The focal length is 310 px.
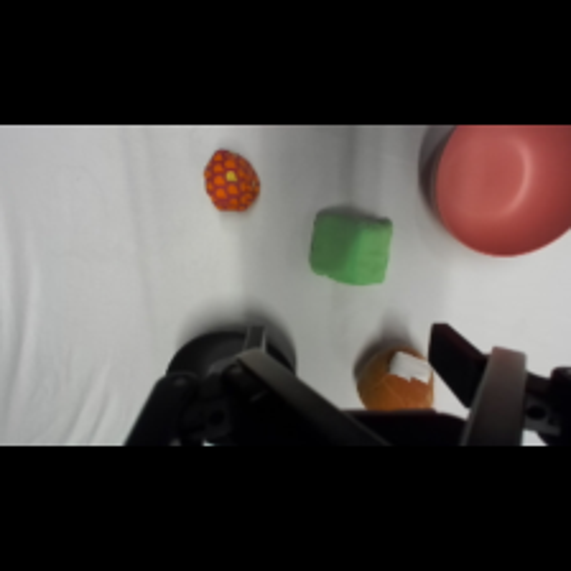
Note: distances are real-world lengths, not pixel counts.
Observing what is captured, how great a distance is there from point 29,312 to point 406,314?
0.538 m

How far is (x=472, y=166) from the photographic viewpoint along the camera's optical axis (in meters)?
0.379

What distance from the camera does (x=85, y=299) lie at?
434 mm

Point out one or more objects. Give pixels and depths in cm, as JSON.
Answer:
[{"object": "black bowl", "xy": [228, 345], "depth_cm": 39.2}, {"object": "ball", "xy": [230, 179], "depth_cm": 34.1}]

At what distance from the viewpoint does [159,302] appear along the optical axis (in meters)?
0.435

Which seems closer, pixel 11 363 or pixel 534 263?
pixel 534 263

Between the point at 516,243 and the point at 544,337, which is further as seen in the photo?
the point at 544,337

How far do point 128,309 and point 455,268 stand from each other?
1.501 feet

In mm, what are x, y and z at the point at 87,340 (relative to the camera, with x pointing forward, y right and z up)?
(451, -291, -75)

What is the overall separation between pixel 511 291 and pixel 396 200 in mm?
209

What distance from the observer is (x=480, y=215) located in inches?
15.42

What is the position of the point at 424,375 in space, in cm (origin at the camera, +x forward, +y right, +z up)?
(37.3, 16.7, -10.5)

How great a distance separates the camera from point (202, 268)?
16.63 inches

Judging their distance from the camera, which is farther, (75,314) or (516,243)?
(75,314)

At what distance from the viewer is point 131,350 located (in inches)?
17.92

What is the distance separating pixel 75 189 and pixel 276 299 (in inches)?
11.69

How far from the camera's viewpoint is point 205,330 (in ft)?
1.464

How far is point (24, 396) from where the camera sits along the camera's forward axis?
47.6cm
